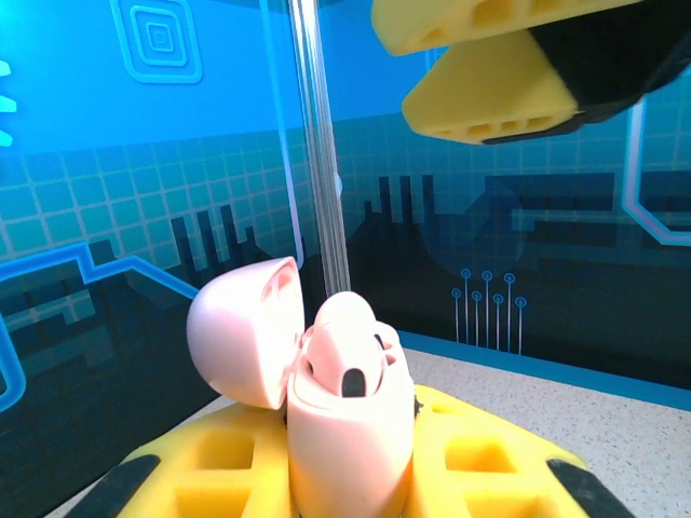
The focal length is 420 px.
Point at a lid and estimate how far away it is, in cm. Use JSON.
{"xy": [245, 318], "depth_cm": 6.1}
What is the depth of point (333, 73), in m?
0.758
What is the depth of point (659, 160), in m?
0.522
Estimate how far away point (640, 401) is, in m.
0.551
